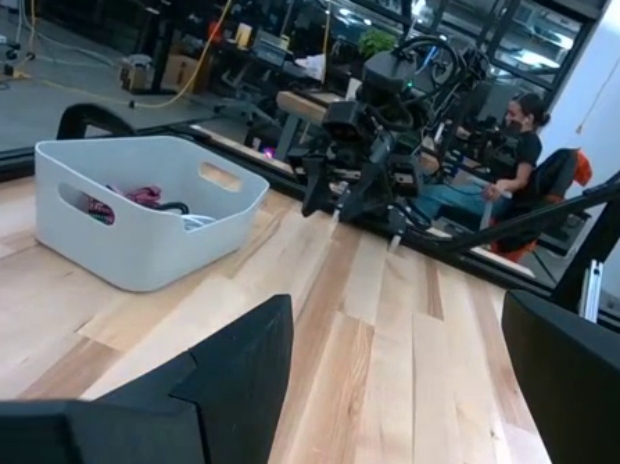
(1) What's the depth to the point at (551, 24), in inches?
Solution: 159.3
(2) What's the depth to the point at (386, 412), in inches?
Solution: 14.1
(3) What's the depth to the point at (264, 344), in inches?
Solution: 3.2
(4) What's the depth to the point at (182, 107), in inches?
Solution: 170.5
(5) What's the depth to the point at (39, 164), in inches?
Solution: 14.7
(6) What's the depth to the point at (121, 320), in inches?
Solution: 14.0
